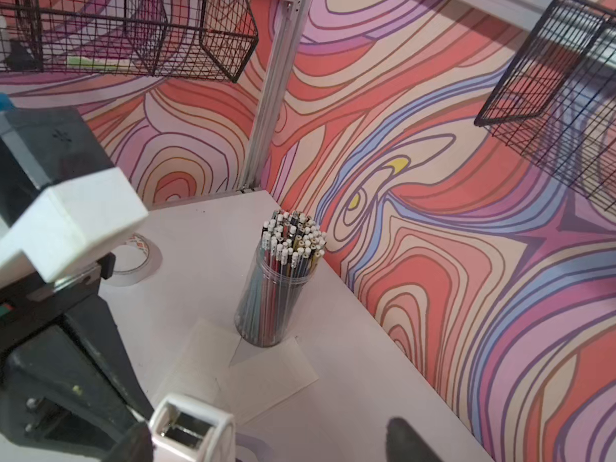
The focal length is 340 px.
[request] Exercise: find the lateral displacement from the fingertips to the pencil cup.
[reply] Left 0.2 cm.
[request] How far does the arm still need to advance before the fingertips are even with the pencil cup?
a: 15.4 cm
b: 62.0 cm
c: 30.8 cm
[reply] c
